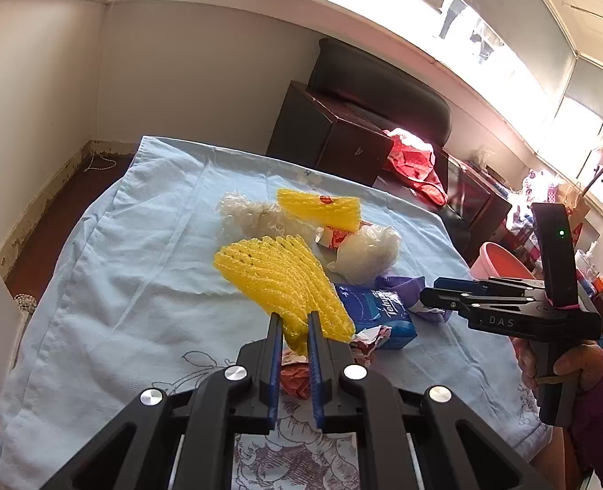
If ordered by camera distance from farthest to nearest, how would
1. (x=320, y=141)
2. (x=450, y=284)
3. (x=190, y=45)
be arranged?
(x=190, y=45), (x=320, y=141), (x=450, y=284)

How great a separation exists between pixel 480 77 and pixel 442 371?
1949mm

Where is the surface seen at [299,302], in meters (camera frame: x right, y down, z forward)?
(-0.001, 0.026, 0.122)

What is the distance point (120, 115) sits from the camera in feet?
3.350

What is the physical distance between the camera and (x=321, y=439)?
14.4 centimetres

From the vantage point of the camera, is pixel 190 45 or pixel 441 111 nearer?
pixel 190 45

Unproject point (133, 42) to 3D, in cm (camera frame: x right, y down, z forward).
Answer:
(-73.2, -90.3, 79.4)

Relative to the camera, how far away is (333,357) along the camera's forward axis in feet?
0.282

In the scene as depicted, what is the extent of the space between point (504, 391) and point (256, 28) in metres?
1.380

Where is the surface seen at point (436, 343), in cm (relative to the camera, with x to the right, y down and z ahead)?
(14.2, 10.2, 25.0)

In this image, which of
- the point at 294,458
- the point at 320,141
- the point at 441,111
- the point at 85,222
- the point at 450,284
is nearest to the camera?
the point at 294,458

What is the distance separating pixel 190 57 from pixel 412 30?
45.65 inches

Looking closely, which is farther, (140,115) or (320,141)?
(140,115)

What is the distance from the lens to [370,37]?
1.009 m

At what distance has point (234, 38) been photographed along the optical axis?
0.929 m

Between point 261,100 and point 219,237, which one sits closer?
point 219,237

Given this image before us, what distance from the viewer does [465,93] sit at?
1.284 m

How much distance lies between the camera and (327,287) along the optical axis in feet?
0.490

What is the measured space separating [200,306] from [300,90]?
3.317ft

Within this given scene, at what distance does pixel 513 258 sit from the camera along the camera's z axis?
1.475ft

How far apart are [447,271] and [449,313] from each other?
0.113m

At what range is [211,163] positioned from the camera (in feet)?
1.171

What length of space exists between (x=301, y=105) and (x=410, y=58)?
2.462 ft
